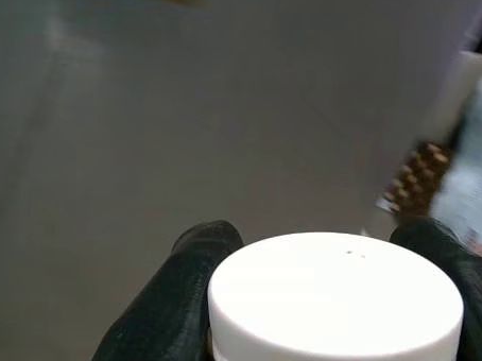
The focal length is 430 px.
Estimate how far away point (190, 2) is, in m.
0.230
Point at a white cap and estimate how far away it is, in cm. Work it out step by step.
Pixel: (334, 313)
Opposite edges: (212, 351), (457, 351)
Size in the image = 457 - 212 = 245 px
True size: about 3.4 cm
Depth = focal length * true size / size in the image = 430 * 3.4 / 245 = 6.0 cm
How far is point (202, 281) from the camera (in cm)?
6.9
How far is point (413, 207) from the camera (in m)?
0.851
